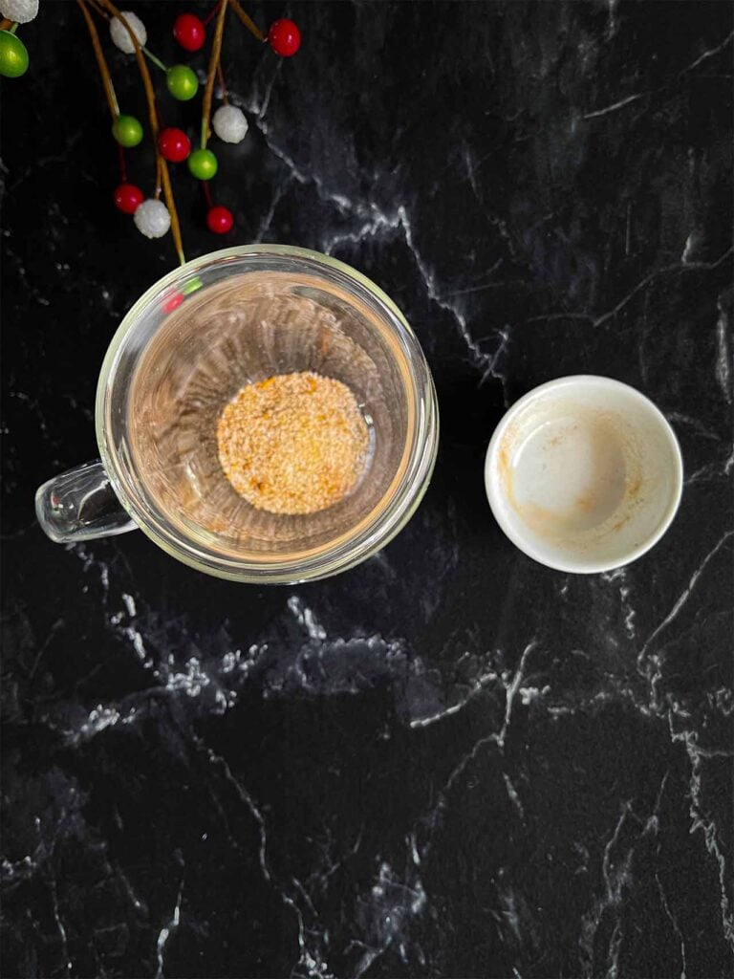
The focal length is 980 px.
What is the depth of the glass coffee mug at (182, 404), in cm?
28.8
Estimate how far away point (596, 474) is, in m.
0.311
